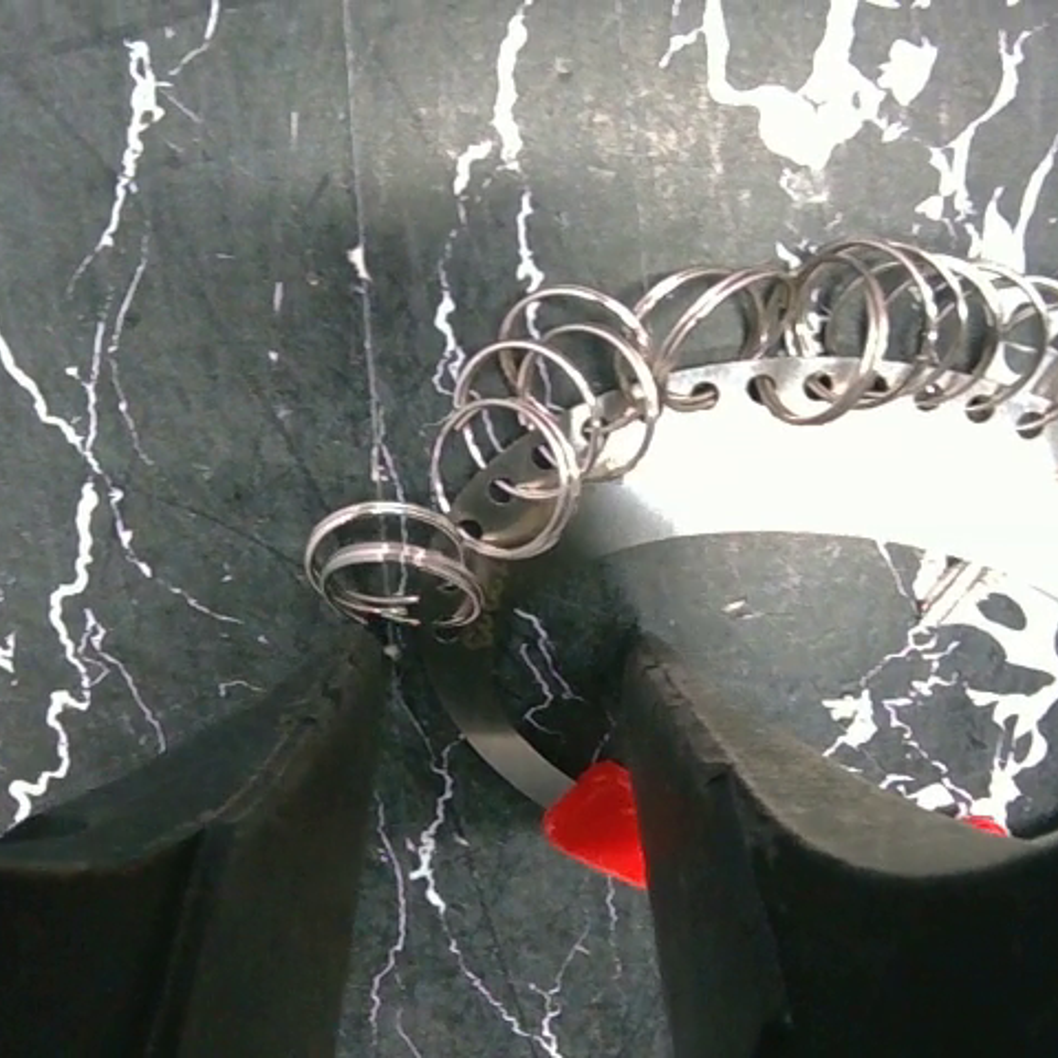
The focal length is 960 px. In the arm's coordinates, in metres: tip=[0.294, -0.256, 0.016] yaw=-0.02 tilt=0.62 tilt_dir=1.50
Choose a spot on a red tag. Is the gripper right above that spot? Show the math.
Red tag: at (591, 832)
Where the gripper would land: (499, 651)
Offset right in the picture ≈ 0.015 m
Offset up in the picture ≈ -0.029 m
Picture right, in the arm's axes = (cos(yaw), sin(yaw)) = (cos(-0.02), sin(-0.02)) = (1.000, -0.020)
Picture up, in the arm's axes = (-sin(yaw), cos(yaw)) = (0.020, 1.000)
Move = offset right × picture right + offset up × picture up = 0.015 × (1.000, -0.020) + (-0.029) × (0.020, 1.000) = (0.014, -0.029) m
Goal = tip + move = (0.294, -0.256) + (0.014, -0.029) = (0.308, -0.285) m
Length of the move = √(0.014² + (-0.029)²) = 0.032 m
Lined up (within 0.02 m)? 0.032 ≥ 0.02, so no
